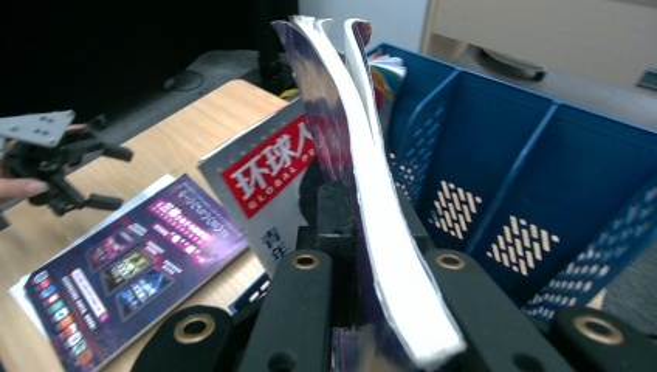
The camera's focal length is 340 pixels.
How much deeper does the spot at (456, 50) sit in the image than the spot at (648, 276)?
A) 0.815 m
B) 0.389 m
A
Where along the depth axis is the spot at (589, 36), counting from the camera?
A) 1.169 m
B) 3.325 m
C) 1.972 m
D) 5.607 m
A
Is the spot at (275, 203) farther from the camera than the spot at (180, 127), or is it the other way around?
A) the spot at (180, 127)
B) the spot at (275, 203)
A
